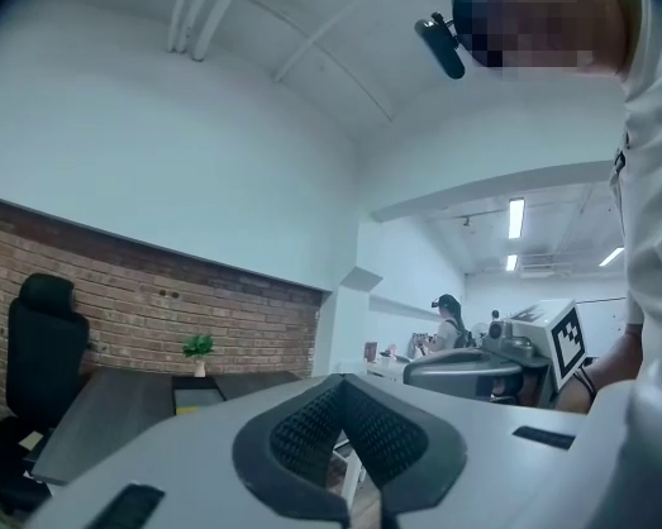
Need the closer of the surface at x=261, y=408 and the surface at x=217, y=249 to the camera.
surface at x=261, y=408
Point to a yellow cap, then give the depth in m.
not in frame
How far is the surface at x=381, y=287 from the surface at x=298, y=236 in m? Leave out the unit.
1.18
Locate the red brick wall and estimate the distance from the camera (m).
x=189, y=309, 0.95 meters
